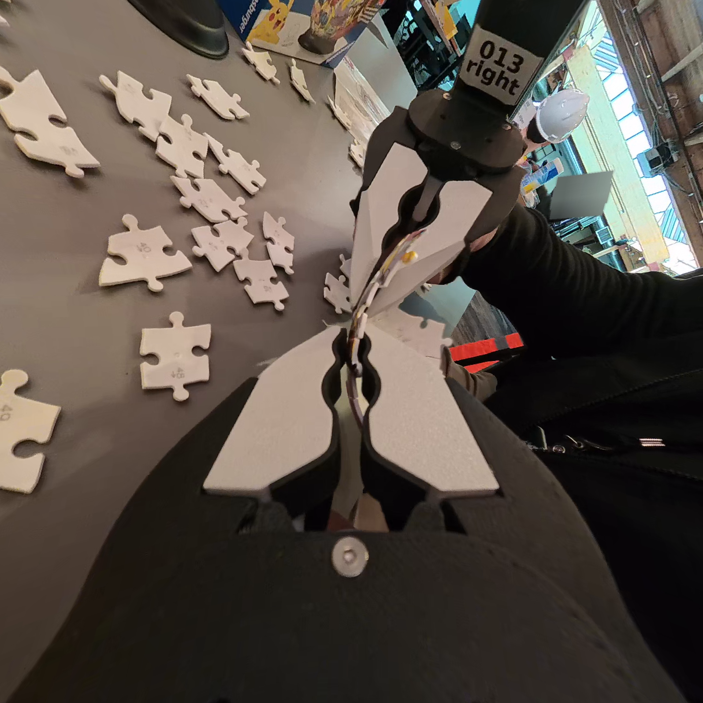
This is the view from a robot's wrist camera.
Weighing the puzzle box @ (304, 26) against the grey table @ (57, 312) for camera distance, the nearer is the grey table.
Between the spot at (34, 257) and the spot at (197, 304), the one that comes first in depth is the spot at (34, 257).
Measured from the camera, the spot at (448, 471) is 7cm away.
